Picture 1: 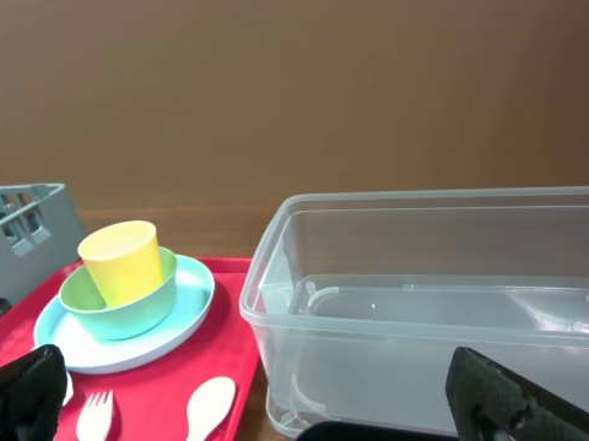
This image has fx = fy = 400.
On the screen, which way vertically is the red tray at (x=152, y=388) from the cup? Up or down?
down

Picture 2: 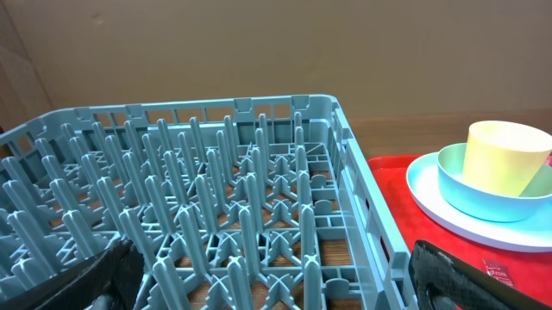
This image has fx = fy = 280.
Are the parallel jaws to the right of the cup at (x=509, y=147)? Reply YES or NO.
NO

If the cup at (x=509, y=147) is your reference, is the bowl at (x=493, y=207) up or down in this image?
down

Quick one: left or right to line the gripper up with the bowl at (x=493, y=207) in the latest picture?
right

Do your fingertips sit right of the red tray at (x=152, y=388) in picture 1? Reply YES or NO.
YES

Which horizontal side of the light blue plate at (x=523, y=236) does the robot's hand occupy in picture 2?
left

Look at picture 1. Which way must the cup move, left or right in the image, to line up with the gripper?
right

